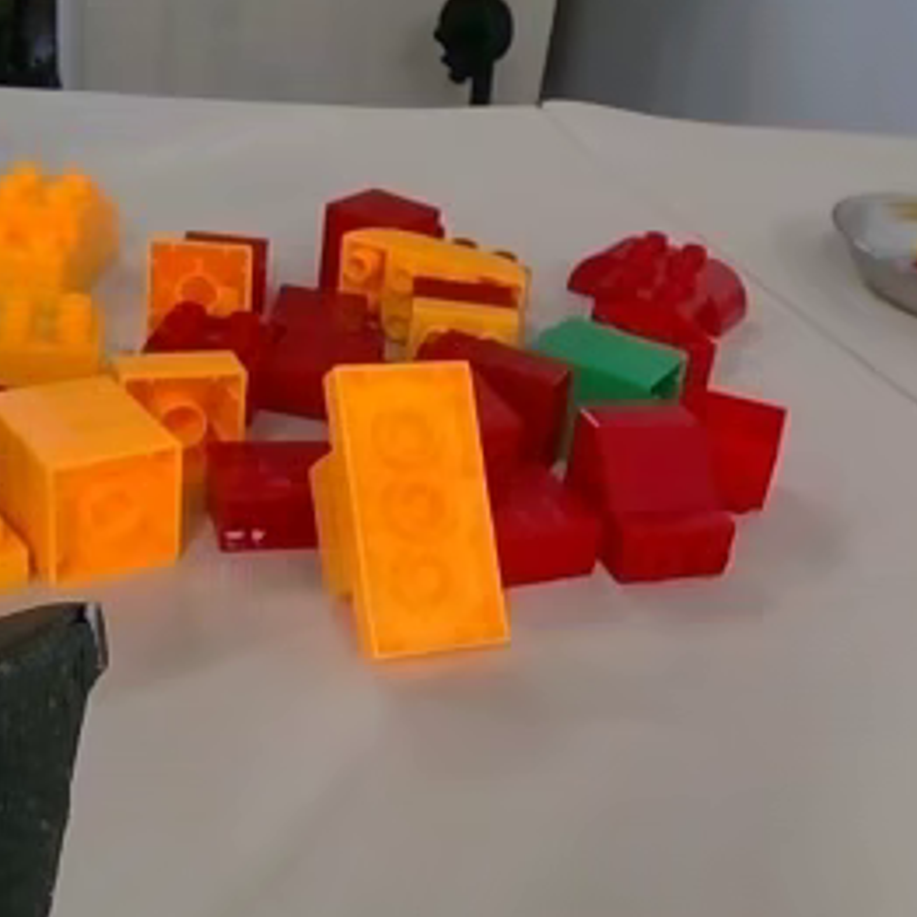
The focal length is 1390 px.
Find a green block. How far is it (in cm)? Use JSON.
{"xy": [610, 358], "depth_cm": 39.9}
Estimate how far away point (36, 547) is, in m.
0.315
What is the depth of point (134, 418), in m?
0.321
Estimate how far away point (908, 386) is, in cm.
49.9
